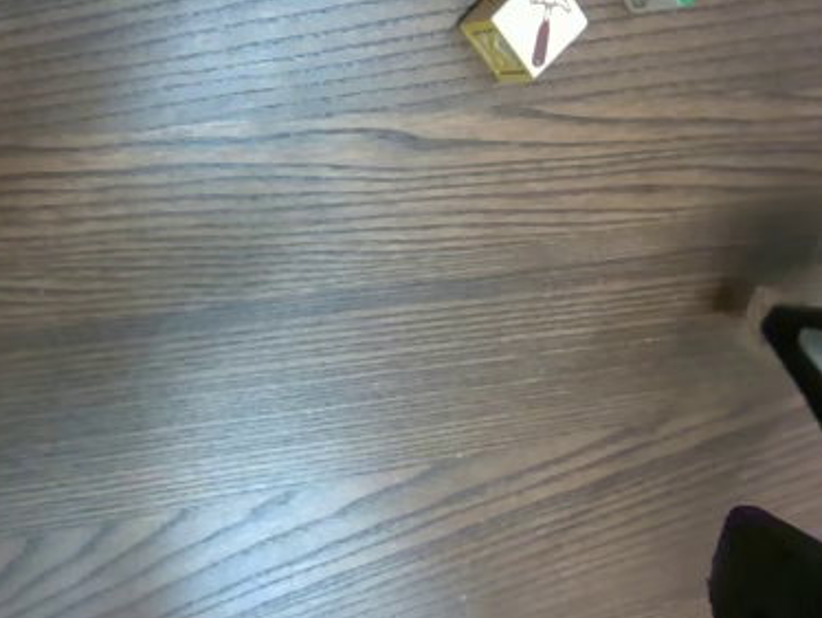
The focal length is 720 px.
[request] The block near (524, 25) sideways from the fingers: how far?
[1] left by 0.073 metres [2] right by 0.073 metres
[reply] 2
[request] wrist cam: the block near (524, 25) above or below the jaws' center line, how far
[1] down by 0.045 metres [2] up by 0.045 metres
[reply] 2
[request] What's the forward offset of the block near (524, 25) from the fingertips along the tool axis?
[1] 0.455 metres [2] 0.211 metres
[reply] 2
